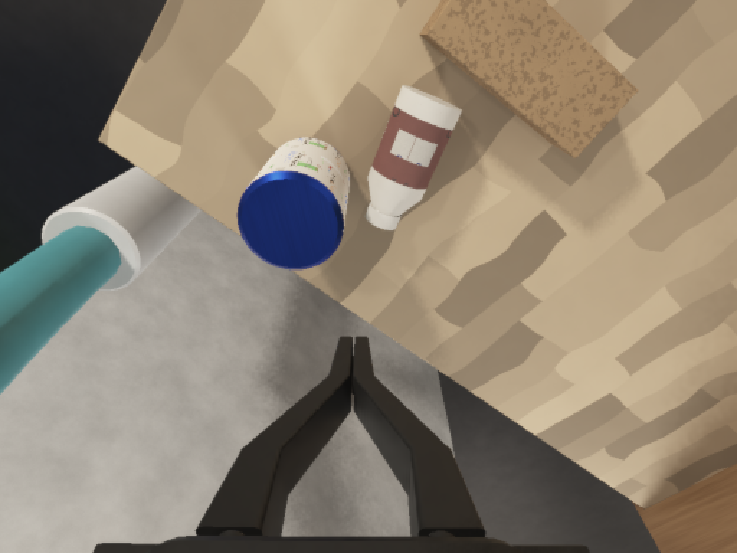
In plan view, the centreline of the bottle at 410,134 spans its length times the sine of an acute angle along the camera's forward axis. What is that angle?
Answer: 69°.
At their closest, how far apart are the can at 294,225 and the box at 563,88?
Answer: 0.110 m.
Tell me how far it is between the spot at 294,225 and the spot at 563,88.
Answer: 0.214 m.
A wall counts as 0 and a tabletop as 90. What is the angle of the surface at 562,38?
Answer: 90°.
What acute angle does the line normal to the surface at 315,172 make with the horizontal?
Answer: 1°.
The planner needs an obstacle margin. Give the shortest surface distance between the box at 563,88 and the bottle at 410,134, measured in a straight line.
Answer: 0.023 m.
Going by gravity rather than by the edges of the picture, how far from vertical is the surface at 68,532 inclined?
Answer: 0°.
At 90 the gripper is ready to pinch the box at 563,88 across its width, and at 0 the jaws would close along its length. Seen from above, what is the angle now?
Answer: 35°.
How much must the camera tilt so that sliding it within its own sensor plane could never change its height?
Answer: 30°.
